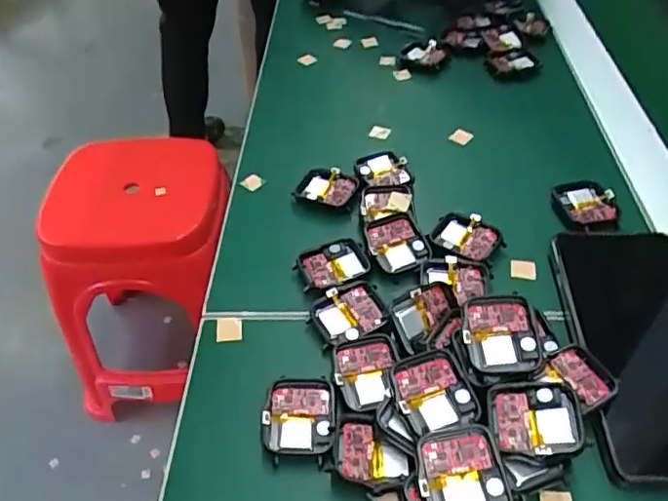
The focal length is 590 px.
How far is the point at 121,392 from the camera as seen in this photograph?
1.026 meters

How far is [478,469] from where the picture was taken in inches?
10.52

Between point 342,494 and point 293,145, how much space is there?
68.2cm

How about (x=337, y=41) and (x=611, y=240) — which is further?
(x=337, y=41)

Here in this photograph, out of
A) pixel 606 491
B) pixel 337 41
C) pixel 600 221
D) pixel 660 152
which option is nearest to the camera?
pixel 606 491

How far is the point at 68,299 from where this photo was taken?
3.018 feet

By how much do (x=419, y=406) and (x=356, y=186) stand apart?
0.633 ft

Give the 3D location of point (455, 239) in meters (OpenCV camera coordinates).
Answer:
(0.083, -0.008, 0.398)

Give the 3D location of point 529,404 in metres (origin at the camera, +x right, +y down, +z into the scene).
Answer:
(0.096, 0.076, 0.289)

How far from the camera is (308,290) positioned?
370mm

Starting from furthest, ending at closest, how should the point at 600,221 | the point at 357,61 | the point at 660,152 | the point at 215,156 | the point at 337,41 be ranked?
the point at 215,156
the point at 357,61
the point at 337,41
the point at 660,152
the point at 600,221

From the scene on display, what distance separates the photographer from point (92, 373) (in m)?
1.011

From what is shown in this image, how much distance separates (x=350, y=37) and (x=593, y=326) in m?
0.391

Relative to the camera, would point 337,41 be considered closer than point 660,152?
No

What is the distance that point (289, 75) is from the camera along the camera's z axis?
2.262ft

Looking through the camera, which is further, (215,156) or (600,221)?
(215,156)

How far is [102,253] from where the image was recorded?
33.49 inches

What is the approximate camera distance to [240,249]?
44.1cm

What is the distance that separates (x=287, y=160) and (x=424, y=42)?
1.266 ft

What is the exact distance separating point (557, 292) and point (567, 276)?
16 millimetres

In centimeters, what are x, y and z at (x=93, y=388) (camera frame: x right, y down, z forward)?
(-42.8, 24.6, 104.5)

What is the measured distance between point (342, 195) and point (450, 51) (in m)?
0.235

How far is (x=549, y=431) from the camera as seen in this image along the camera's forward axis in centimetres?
27.8
